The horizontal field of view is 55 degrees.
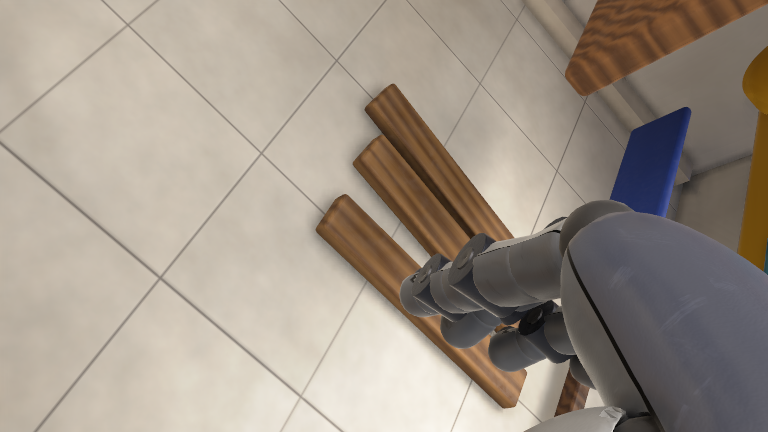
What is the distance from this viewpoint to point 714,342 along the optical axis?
9.4cm

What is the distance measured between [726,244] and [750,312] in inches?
105.78

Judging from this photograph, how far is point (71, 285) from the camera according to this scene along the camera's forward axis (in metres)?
1.367

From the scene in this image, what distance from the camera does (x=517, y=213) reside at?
2254 mm

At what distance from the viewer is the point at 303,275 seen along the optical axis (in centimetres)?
169.6

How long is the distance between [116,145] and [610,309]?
1.520 m

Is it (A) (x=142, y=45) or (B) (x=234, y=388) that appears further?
(A) (x=142, y=45)

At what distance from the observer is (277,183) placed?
5.669 ft

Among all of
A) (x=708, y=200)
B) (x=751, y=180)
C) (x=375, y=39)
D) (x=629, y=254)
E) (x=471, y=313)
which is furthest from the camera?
(x=708, y=200)

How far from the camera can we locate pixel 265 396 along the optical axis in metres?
1.544

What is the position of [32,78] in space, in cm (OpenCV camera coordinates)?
(-68.9, -26.9, 143.9)

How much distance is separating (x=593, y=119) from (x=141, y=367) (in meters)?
1.901

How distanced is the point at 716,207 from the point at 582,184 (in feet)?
1.923

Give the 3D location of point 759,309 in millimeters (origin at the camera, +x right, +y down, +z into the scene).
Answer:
(51, 13, 99)

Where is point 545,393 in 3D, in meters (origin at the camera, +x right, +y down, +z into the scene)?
(0.459, 0.505, 2.088)

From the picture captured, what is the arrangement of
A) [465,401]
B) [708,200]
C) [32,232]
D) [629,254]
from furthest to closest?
[708,200]
[465,401]
[32,232]
[629,254]

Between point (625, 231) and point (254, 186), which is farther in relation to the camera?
point (254, 186)

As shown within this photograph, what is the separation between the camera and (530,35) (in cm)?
260.3

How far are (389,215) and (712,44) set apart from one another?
1430 millimetres

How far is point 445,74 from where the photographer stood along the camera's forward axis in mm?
2240

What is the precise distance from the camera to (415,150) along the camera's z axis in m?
1.982

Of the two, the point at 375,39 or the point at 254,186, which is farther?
the point at 375,39

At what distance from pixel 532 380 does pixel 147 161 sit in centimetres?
120.6
